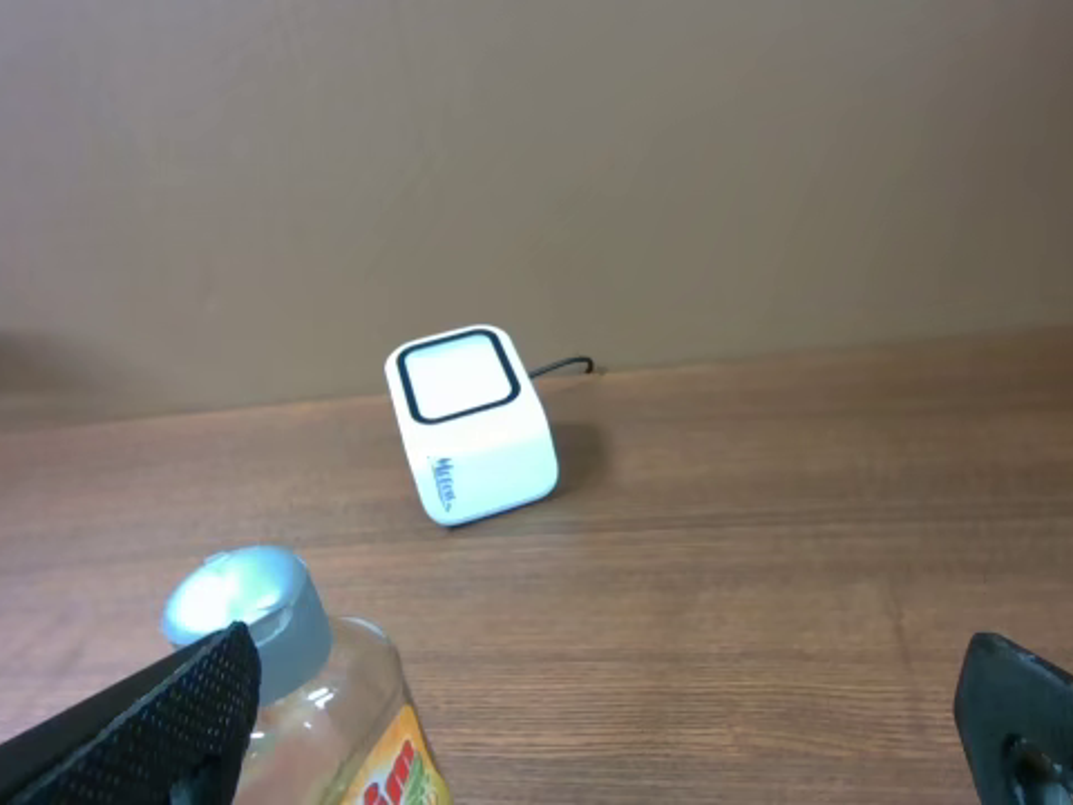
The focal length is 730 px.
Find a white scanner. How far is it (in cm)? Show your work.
Position in the image: (472, 423)
Edges: (403, 443), (537, 402)
Apparent size = √((537 - 403)² + (443 - 402)²) = 140 px
Real size ≈ 8.8 cm
Depth = focal length · real size / apparent size = 730 · 8.8 / 140 = 45.9 cm
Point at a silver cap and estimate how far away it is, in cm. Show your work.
Position in the image: (249, 584)
Edges: (194, 572), (324, 659)
Apparent size = √((324 - 194)² + (659 - 572)²) = 156 px
Real size ≈ 3.5 cm
Depth = focal length · real size / apparent size = 730 · 3.5 / 156 = 16.4 cm
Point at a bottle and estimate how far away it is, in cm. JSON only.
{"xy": [338, 750], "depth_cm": 16.9}
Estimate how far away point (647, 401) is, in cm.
57.3
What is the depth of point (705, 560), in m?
0.393
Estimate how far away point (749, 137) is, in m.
0.534
